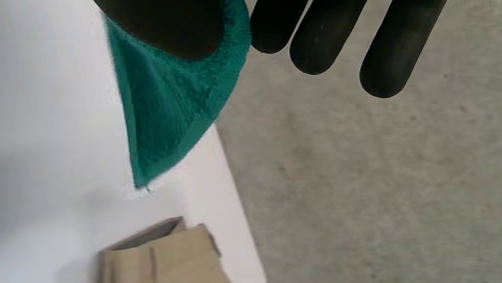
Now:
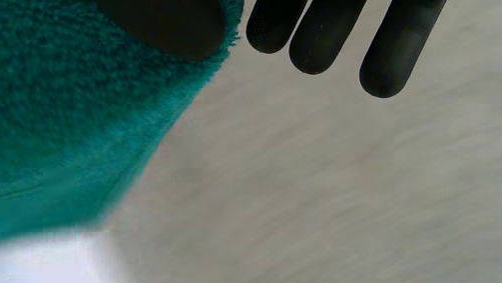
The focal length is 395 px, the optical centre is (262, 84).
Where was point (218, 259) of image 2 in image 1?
[314, 223]
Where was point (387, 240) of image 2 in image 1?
[459, 236]
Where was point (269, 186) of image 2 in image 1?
[360, 173]
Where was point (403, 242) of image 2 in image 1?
[474, 240]
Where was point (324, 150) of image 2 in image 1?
[409, 151]
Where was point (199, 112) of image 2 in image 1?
[310, 108]
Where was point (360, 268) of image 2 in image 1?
[432, 254]
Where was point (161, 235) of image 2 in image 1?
[274, 197]
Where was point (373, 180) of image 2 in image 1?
[451, 182]
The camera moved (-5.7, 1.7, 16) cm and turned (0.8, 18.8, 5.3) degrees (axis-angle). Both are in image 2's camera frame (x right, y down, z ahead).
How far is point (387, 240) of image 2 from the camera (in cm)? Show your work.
Match in image 1: (459, 236)
Lens distortion: small
Corrected for the turn = (459, 236) rotated by (-0.8, -18.8, -5.3) degrees = (328, 215)
Parallax in x = 328 − 387 = -59 px
Pixels from centre = 328 − 262 = 66 px
Depth = (focal length × move right − pixels from centre × move ahead) ÷ parallax = (395 × (-5.7) − 66 × 16) ÷ (-59) = (-2251.5 − 1056) ÷ (-59) = -3307.5 ÷ (-59) = 56.1 cm
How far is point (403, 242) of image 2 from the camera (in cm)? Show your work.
Match in image 1: (474, 240)
Lens distortion: small
Corrected for the turn = (474, 240) rotated by (-0.8, -18.8, -5.3) degrees = (340, 216)
Parallax in x = 340 − 403 = -63 px
Pixels from centre = 340 − 262 = 78 px
Depth = (focal length × move right − pixels from centre × move ahead) ÷ parallax = (395 × (-5.7) − 78 × 16) ÷ (-63) = (-2251.5 − 1248) ÷ (-63) = -3499.5 ÷ (-63) = 55.5 cm
